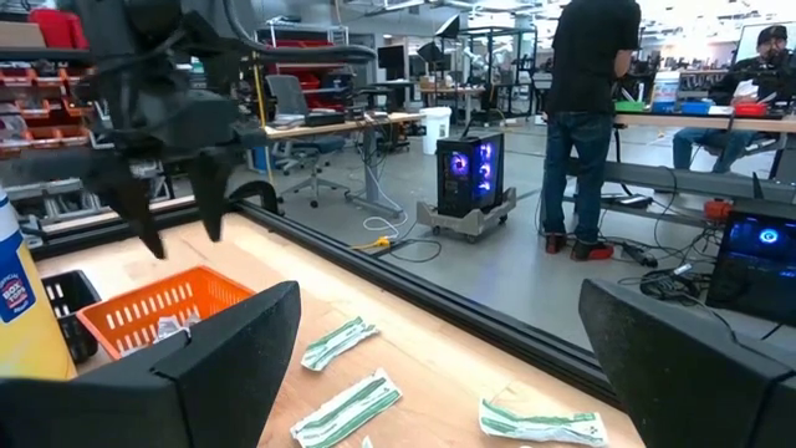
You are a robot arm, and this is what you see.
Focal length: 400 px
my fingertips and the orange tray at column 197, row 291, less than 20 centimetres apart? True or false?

false

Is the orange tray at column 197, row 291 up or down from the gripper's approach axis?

down

